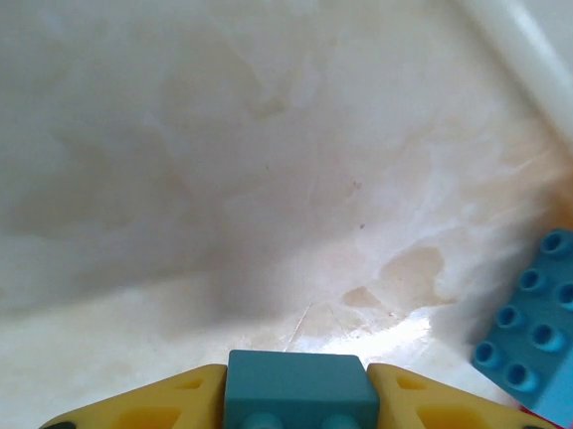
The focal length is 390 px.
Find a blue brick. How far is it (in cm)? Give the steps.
Location: (299, 411)
Edges: (224, 413), (376, 417)
Size in the image = √((376 − 224)² + (417 − 413)²) = 152 px
True size ≈ 3.0 cm
Depth = focal length × true size ÷ size in the image = 390 × 3.0 ÷ 152 = 7.7 cm
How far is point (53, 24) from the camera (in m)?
0.102
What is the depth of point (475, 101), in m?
0.133
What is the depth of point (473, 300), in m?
0.149
